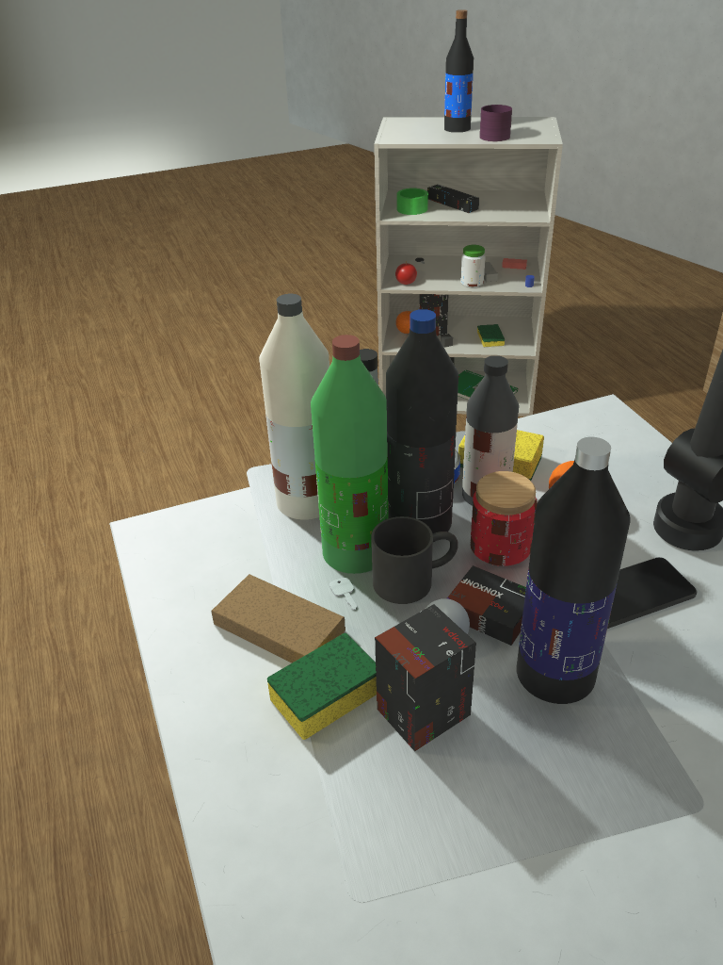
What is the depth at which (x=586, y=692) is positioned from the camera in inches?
36.07

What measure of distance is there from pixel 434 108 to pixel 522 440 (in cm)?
393.3

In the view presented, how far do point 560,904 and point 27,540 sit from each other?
2.018 meters

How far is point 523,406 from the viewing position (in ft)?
9.369

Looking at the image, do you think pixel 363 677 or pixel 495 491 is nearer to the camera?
pixel 363 677

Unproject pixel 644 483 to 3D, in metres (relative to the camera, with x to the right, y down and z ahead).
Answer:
(0.407, 0.002, 1.213)

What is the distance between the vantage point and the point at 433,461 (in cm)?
104.8

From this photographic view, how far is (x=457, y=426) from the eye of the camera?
9.170 ft

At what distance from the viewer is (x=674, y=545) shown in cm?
110.1

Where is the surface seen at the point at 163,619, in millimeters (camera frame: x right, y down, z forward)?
(-242, 168, 1032)

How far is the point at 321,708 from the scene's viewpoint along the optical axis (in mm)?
876

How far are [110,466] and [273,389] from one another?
5.796ft

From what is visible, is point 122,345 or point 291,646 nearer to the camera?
point 291,646

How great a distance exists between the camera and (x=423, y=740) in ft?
2.858

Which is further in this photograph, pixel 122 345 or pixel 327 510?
pixel 122 345

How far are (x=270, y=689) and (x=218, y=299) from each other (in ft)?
9.615

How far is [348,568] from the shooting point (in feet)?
3.544
